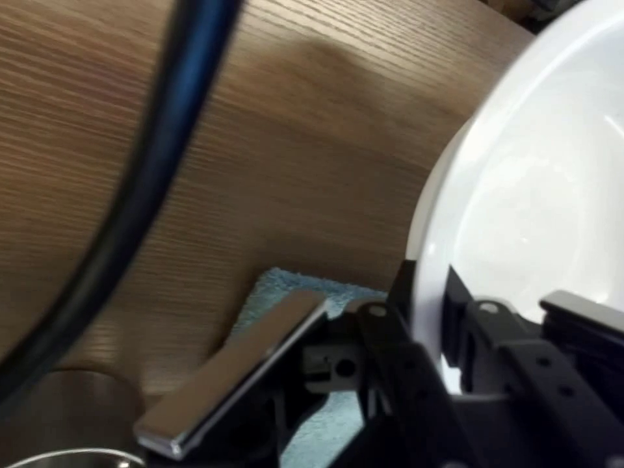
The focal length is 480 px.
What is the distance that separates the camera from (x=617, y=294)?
22.4 cm

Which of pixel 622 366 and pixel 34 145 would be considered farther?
pixel 34 145

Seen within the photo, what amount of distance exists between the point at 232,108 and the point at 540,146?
0.483ft

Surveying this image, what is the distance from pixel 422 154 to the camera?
0.982 feet

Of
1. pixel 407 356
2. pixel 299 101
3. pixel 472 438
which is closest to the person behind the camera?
pixel 472 438

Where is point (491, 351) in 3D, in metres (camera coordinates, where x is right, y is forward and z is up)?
(0.041, 0.105, -0.027)

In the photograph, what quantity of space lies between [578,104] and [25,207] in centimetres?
24.1

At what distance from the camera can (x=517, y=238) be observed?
0.21m

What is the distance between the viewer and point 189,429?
0.281 feet

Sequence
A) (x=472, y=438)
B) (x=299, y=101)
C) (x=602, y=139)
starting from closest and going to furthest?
(x=472, y=438), (x=602, y=139), (x=299, y=101)

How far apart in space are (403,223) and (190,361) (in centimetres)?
15.6

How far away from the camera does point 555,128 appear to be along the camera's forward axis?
195mm

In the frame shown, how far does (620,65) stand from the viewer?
0.17 meters

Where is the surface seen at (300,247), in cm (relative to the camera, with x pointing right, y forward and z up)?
(-0.6, 28.6, -0.8)

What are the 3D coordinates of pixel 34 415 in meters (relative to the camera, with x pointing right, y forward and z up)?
(-0.127, 0.229, -0.084)

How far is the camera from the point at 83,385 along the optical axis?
249mm

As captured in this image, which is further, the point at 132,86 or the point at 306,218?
the point at 306,218

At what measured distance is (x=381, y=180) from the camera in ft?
0.96

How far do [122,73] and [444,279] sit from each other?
0.554 feet

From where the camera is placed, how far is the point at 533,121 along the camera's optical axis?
19.2 cm

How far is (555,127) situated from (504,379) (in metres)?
0.14

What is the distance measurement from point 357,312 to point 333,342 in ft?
0.05

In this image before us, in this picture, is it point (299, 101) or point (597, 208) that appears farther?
point (299, 101)
